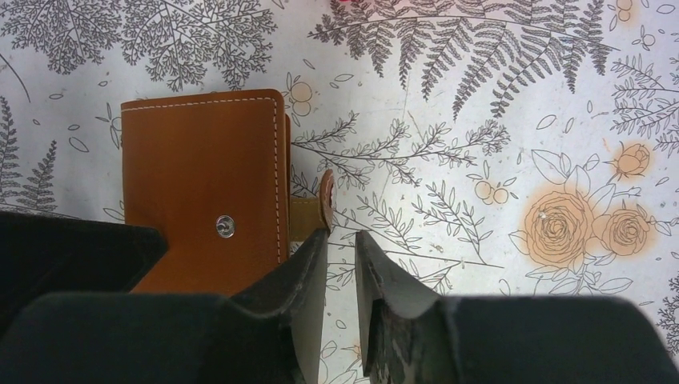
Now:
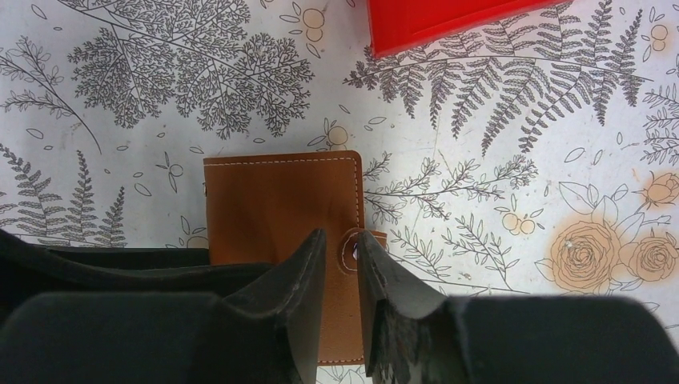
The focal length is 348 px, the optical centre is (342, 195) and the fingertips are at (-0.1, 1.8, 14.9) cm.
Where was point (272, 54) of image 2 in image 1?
[232, 1]
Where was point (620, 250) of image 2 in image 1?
[594, 223]
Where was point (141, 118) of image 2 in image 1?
[80, 64]
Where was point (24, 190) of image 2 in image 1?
out of view
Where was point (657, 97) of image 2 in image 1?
[624, 66]
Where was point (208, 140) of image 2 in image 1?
[157, 91]
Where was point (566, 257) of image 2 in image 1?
[540, 229]
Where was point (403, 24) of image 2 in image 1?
out of view
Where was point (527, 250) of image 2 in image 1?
[500, 221]
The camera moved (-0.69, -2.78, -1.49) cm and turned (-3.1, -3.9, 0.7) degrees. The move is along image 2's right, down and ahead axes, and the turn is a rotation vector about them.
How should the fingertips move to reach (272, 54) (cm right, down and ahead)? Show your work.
In image 1: (232, 1)
Lens distortion: small
Without the rotation = (232, 1) rotated by (3.1, 3.9, -0.7) degrees = (252, -19)
Shift in y = -19 - 54 = -73 px
Pixels from centre = -19 - 195 = -214 px
Depth = (focal length * move down - pixels from centre * move ahead) / shift = (348 * (-2.78) - (-214) * (-1.49)) / (-73) = (-967.44 - 318.86) / (-73) = -1286.3 / (-73) = 17.6 cm
Right of the camera = (x - centre x) * depth / focal length = (272 - 342) * 17.6 / 348 = -3.5 cm
Down from the camera = (y - centre y) * depth / focal length = (54 - 195) * 17.6 / 348 = -7.1 cm
Offset = (right, down, depth) - fingertips = (-3.5, -7.1, 17.6) - (-0.1, 1.8, 14.9) = (-3.4, -8.9, 2.7) cm
Between the fingers? no
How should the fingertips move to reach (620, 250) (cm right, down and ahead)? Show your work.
In image 1: (594, 223)
Lens distortion: small
Without the rotation = (594, 223) rotated by (3.1, 3.9, -0.7) degrees = (631, 202)
Shift in y = 202 - 250 = -48 px
Pixels from centre = 202 - 195 = 7 px
Depth = (focal length * move down - pixels from centre * move ahead) / shift = (348 * (-2.78) - 7 * (-1.49)) / (-48) = (-967.44 - (-10.43)) / (-48) = -957.01 / (-48) = 19.9 cm
Right of the camera ≈ 16.2 cm
Down from the camera ≈ 3.2 cm
Offset = (right, down, depth) - fingertips = (16.2, 3.2, 19.9) - (-0.1, 1.8, 14.9) = (16.3, 1.4, 5.0) cm
Between the fingers? no
